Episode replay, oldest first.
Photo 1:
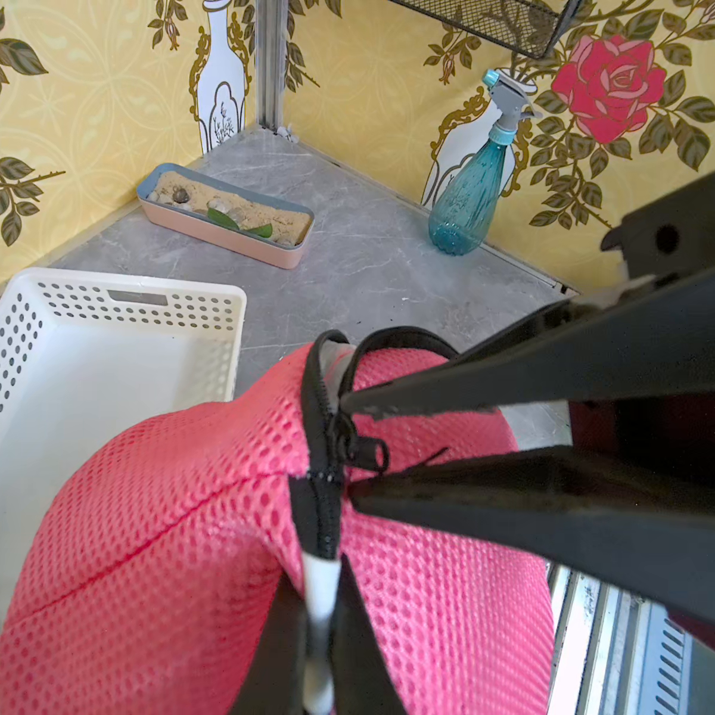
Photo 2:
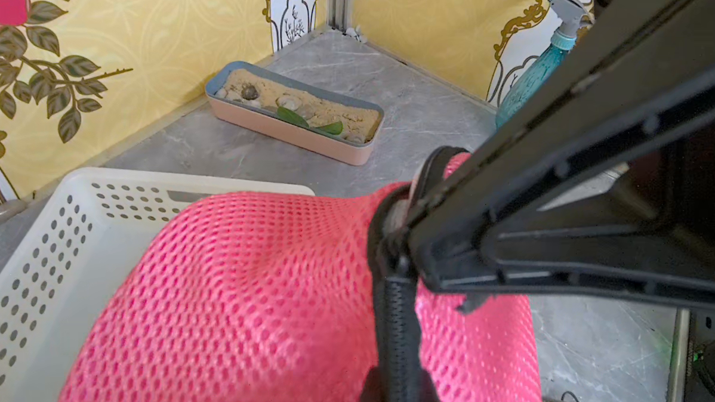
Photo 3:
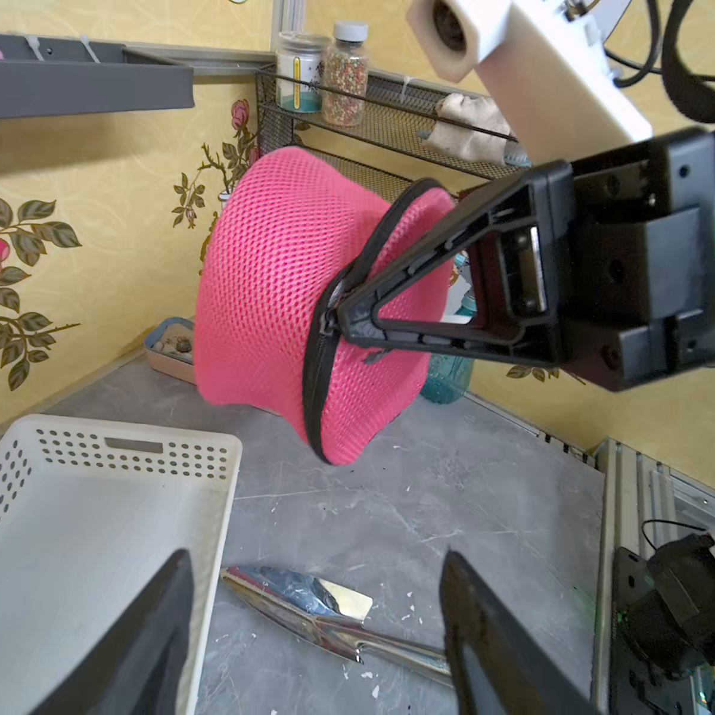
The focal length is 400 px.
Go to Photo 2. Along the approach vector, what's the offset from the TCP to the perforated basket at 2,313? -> 18.5 cm
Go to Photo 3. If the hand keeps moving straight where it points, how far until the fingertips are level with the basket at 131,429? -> 31.6 cm
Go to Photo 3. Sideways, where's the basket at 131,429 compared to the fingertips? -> 20.9 cm to the left
